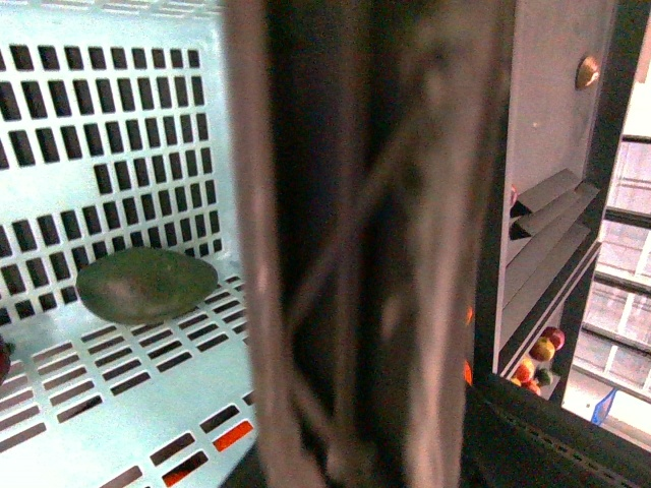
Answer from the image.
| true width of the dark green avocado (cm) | 5.6 |
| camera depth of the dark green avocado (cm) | 28.3 |
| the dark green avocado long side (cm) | 9.9 |
